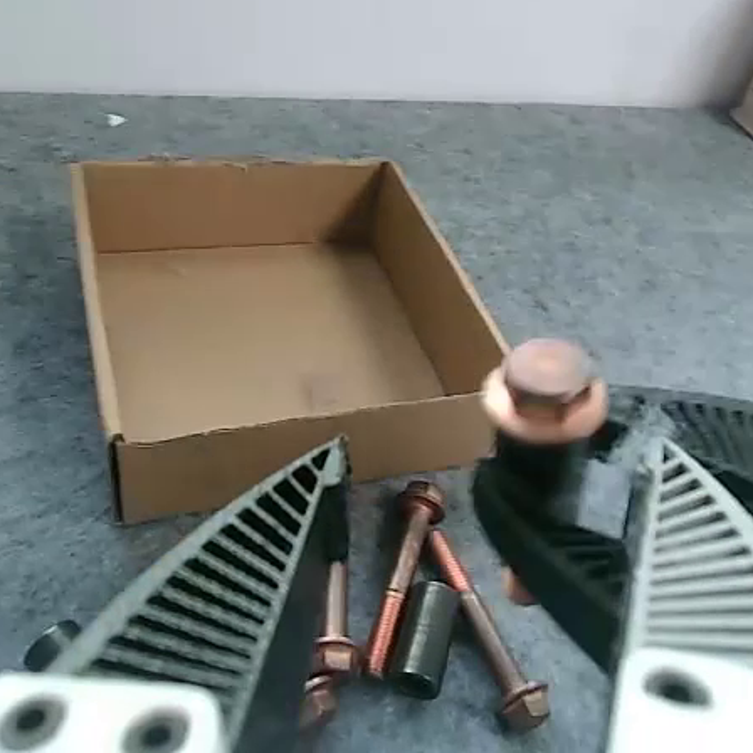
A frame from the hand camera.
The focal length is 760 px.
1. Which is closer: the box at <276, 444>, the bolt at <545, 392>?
The bolt
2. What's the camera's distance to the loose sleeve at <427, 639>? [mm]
245 millimeters
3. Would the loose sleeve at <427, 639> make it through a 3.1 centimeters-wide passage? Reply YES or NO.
YES
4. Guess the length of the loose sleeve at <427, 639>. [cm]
3.6 centimeters
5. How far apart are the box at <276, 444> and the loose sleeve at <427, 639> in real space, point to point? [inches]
3.1 inches
